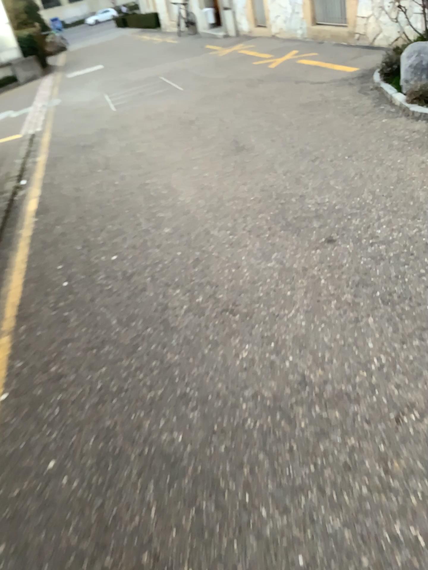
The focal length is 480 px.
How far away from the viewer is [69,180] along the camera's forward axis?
15.9 ft

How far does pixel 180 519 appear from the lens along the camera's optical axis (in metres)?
1.45

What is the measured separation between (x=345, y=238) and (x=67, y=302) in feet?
5.30

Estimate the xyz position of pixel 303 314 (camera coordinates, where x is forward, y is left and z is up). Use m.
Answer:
(2.13, -0.40, -0.16)

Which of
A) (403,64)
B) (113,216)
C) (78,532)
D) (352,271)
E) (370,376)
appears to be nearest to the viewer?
(78,532)

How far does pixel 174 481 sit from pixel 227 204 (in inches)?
85.0

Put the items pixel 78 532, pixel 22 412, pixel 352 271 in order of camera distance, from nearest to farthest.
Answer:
pixel 78 532, pixel 22 412, pixel 352 271

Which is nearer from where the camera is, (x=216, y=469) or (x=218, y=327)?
(x=216, y=469)

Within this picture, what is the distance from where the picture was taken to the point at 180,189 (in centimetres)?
385

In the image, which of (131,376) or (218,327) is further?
(218,327)

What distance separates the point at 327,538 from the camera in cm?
129

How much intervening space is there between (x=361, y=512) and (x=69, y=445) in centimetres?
108

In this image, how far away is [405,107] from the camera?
4168mm

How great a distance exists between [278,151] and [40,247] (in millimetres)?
2111

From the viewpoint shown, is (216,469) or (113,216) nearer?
(216,469)

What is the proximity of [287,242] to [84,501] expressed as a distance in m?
1.69

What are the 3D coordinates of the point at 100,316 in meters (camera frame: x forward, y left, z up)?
(2.55, 0.60, -0.20)

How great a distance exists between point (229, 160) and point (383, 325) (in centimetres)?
261

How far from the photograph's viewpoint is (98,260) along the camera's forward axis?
3135mm

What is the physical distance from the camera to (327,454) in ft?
4.96

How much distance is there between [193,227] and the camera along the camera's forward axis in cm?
318

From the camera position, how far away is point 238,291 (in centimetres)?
241

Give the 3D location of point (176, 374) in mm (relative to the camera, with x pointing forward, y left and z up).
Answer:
(2008, 155, -401)
